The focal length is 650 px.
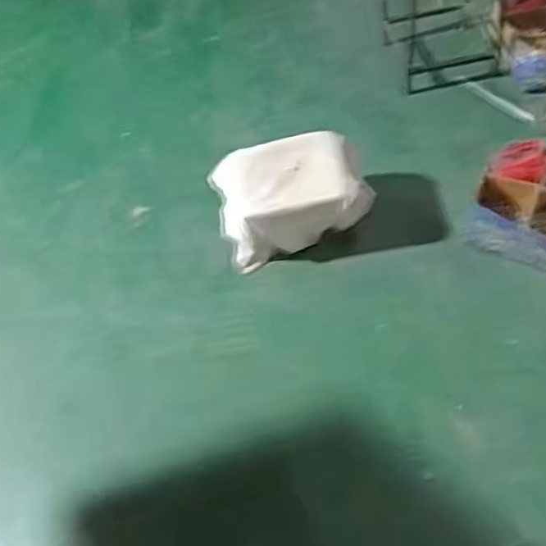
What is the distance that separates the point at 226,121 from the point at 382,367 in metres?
0.828

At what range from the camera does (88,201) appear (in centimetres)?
159.8

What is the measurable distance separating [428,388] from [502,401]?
13.4cm

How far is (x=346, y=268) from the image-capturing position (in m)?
1.444

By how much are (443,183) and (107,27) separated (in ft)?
3.604

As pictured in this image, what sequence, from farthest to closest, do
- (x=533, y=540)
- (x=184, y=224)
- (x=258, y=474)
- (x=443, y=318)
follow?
(x=184, y=224)
(x=443, y=318)
(x=258, y=474)
(x=533, y=540)

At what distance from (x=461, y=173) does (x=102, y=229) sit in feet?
2.958

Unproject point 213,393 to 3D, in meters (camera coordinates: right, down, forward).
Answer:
(-0.118, 0.239, 1.317)

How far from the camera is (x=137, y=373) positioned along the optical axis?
1348mm

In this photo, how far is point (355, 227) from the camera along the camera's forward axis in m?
1.454

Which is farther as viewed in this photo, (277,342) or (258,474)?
(277,342)

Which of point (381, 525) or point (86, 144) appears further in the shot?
point (86, 144)

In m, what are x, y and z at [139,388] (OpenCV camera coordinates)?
(-0.266, 0.230, 1.329)

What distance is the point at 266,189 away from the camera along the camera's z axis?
4.447ft

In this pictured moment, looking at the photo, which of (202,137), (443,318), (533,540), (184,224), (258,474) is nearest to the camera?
(533,540)

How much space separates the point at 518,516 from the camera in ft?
3.473

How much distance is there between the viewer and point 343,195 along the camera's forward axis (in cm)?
132.9

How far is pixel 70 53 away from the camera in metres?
1.904

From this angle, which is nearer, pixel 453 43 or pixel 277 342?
pixel 277 342

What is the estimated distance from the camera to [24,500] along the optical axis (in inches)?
48.02

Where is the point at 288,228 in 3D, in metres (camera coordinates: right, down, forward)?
(0.034, -0.093, 1.363)

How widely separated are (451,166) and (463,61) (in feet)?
1.002

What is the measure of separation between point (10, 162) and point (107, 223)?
0.335m
